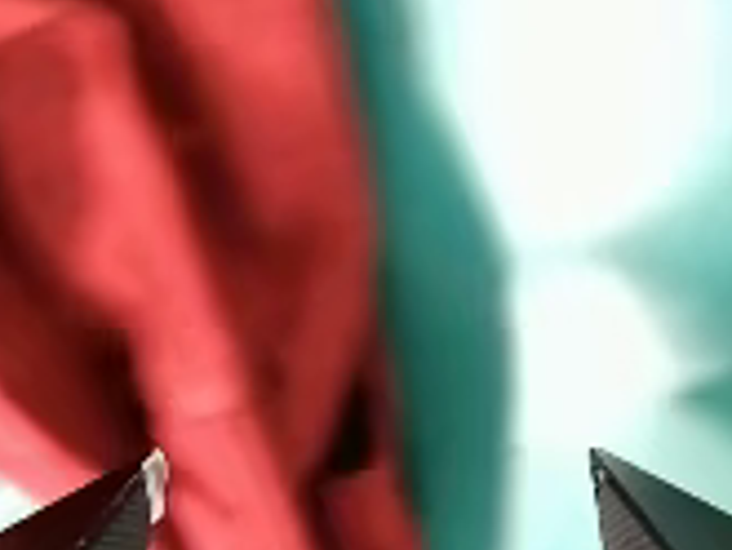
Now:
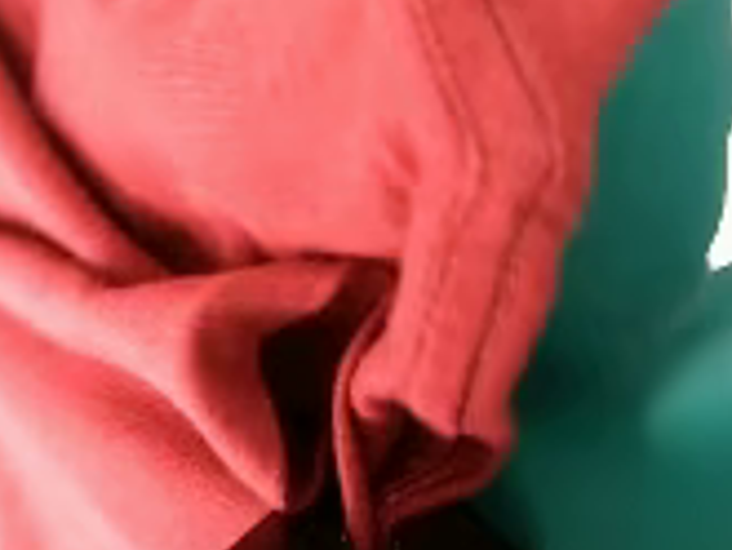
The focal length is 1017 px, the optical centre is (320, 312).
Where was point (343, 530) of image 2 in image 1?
on the gripper
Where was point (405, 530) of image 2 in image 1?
on the gripper
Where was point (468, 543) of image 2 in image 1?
on the gripper
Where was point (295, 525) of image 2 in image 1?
on the gripper
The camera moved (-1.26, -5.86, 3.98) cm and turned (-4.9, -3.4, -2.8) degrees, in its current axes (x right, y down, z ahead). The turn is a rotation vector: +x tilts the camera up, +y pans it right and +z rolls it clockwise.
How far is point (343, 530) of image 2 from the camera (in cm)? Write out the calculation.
Match in image 1: it moves with the camera, so can't triangulate
Depth by eye ≈ 13.5 cm
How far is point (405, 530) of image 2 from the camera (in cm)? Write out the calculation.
Match in image 1: it moves with the camera, so can't triangulate
Depth by eye ≈ 13.4 cm
